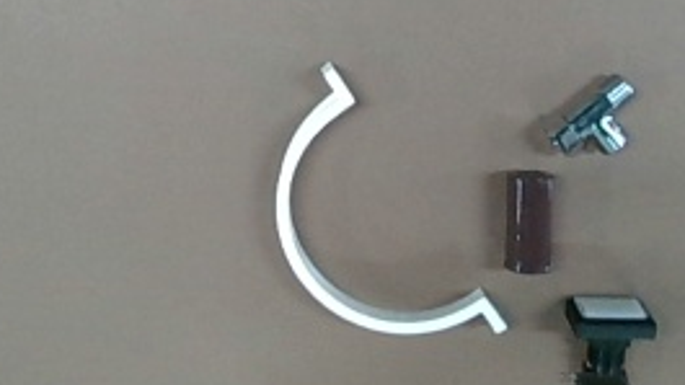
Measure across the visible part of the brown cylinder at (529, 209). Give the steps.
True span ≈ 6.3 cm
Edge pixels: (529, 171), (529, 272)
Apparent span = 272 - 171 = 101 px
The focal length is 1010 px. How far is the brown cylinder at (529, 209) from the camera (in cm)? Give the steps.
Depth = focal length * true span / apparent span = 1010 * 6.3 / 101 = 63.0 cm
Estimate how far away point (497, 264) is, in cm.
64.8
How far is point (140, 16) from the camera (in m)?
0.636
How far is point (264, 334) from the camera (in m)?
0.649
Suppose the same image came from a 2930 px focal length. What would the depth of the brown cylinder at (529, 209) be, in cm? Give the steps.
Depth = focal length * true span / apparent span = 2930 * 6.3 / 101 = 182.8 cm
